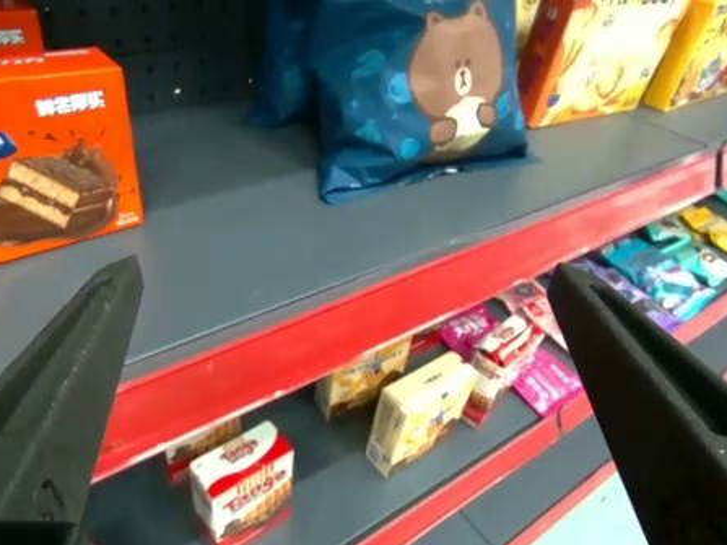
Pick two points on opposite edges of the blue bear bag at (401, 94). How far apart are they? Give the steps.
Actual span ≈ 15.0 cm
Edge pixels: (320, 102), (514, 85)
Apparent span = √((514 − 320)² + (102 − 85)²) = 195 px
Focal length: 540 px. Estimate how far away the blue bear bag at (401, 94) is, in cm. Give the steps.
Depth = focal length × actual span / apparent span = 540 × 15.0 / 195 = 41.5 cm
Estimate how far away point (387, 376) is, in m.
0.759
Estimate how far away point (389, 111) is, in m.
0.388
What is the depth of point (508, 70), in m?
0.411
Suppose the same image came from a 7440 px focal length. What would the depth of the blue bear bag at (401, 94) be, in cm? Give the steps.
Depth = focal length × actual span / apparent span = 7440 × 15.0 / 195 = 572.3 cm
